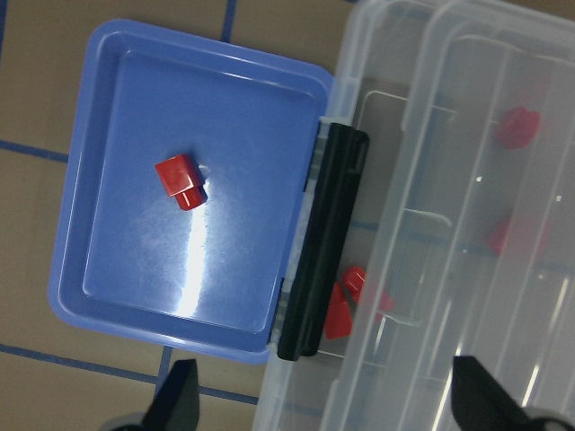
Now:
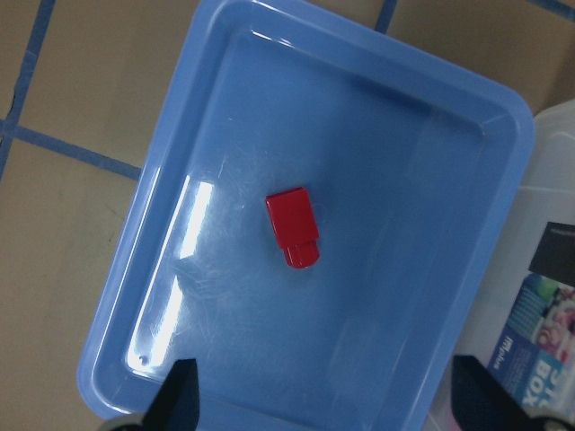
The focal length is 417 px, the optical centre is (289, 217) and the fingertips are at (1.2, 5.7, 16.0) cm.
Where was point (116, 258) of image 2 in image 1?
[61, 215]
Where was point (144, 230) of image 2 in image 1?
[78, 195]
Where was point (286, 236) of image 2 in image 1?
[174, 188]
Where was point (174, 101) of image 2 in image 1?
[83, 108]
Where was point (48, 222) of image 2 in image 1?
[19, 198]
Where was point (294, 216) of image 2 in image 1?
[176, 174]
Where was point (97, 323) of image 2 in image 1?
[56, 259]
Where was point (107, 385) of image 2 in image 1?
[71, 302]
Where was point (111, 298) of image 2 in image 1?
[63, 241]
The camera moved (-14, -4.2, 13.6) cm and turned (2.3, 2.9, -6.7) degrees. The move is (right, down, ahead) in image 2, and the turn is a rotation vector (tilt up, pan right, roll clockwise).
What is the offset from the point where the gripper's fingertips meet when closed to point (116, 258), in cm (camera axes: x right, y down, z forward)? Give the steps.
Same point in image 1: (61, 215)
Lens distortion: small
Corrected for the turn = (61, 215) rotated by (-2.3, -2.9, 6.7) degrees = (34, 203)
Parallax in x = 34 - 116 = -82 px
Pixels from centre = 34 - 289 = -255 px
Depth = (focal length * move right - pixels from centre * move ahead) / parallax = (417 * (-14) - (-255) * 13.6) / (-82) = (-5838 - (-3468)) / (-82) = -2370 / (-82) = 28.9 cm
Right of the camera = (x - centre x) * depth / focal length = (116 - 289) * 28.9 / 417 = -12.0 cm
Down from the camera = (y - centre y) * depth / focal length = (258 - 217) * 28.9 / 417 = 2.8 cm
From the fingertips = (right, down, depth) - fingertips = (-12.0, 2.8, 28.9) - (1.2, 5.7, 16.0) = (-13.2, -2.9, 12.9) cm
Between the fingers? no
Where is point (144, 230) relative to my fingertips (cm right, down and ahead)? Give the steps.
Same point in image 1: (78, 195)
Lens distortion: small
Corrected for the turn = (78, 195) rotated by (-2.3, -2.9, 6.7) degrees = (55, 185)
Parallax in x = 55 - 144 = -89 px
Pixels from centre = 55 - 289 = -234 px
Depth = (focal length * move right - pixels from centre * move ahead) / parallax = (417 * (-14) - (-234) * 13.6) / (-89) = (-5838 - (-3182.4)) / (-89) = -2655.6 / (-89) = 29.8 cm
Right of the camera = (x - centre x) * depth / focal length = (144 - 289) * 29.8 / 417 = -10.4 cm
Down from the camera = (y - centre y) * depth / focal length = (230 - 217) * 29.8 / 417 = 0.9 cm
From the fingertips = (right, down, depth) - fingertips = (-10.4, 0.9, 29.8) - (1.2, 5.7, 16.0) = (-11.6, -4.8, 13.8) cm
Between the fingers? no
